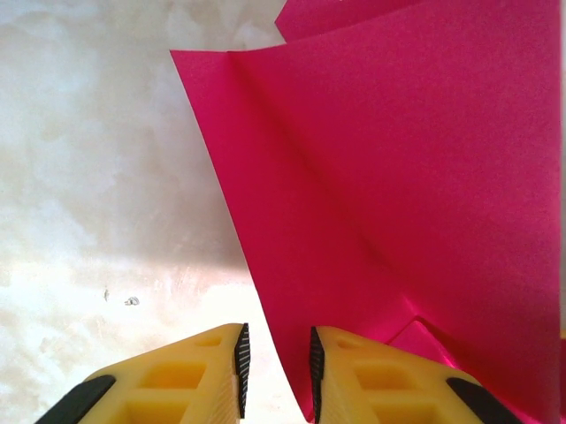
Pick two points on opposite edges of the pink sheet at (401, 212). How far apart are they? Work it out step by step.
True span ≈ 10.8 cm
Endpoints: (231, 212), (558, 212)
Apparent span = 558 - 231 = 327 px
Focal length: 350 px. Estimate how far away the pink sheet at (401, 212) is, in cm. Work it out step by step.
Depth = focal length * true span / apparent span = 350 * 10.8 / 327 = 11.6 cm
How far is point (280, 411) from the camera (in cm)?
13.9
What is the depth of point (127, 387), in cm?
6.0
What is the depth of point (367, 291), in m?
0.12
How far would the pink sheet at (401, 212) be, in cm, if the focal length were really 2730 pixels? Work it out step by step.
Depth = focal length * true span / apparent span = 2730 * 10.8 / 327 = 90.2 cm
